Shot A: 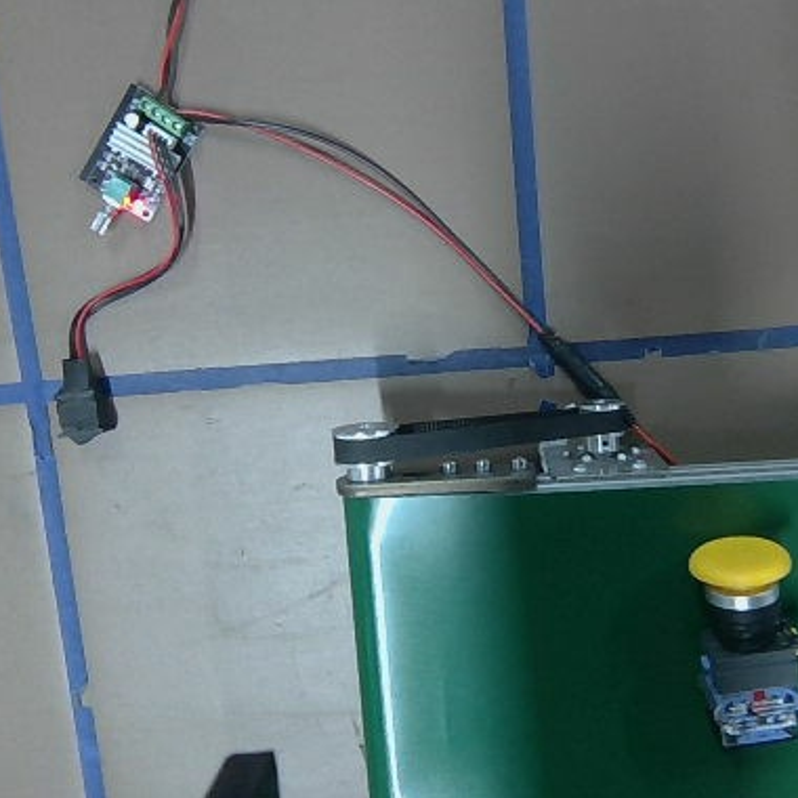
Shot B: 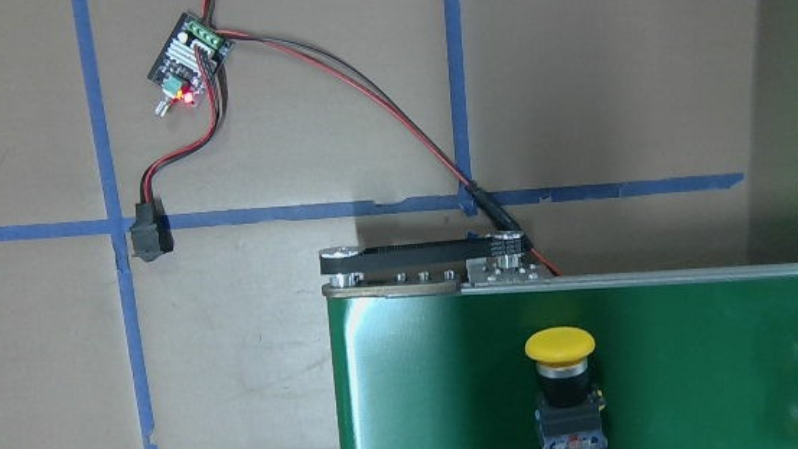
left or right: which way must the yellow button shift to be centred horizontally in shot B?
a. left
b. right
a. left
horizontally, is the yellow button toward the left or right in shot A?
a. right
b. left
a. right
